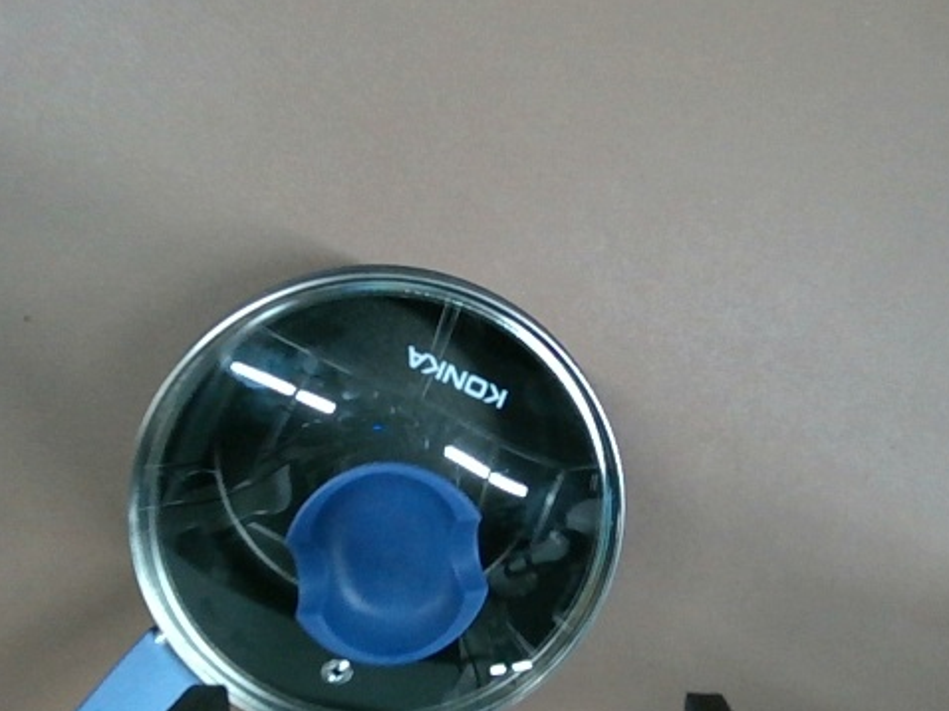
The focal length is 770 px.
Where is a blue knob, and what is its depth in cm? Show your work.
Position in the image: (384, 541)
Opposite edges: (376, 463), (398, 665)
Span in the image = sqrt((398 - 376)^2 + (665 - 463)^2) = 203 px
Physical span: about 6.1 cm
Distance = focal length * physical span / span in the image = 770 * 6.1 / 203 = 23.1 cm
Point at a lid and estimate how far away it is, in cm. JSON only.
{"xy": [378, 491], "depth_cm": 22.1}
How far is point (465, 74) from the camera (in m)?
0.32
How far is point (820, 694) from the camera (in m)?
0.42
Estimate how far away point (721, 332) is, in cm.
36.4
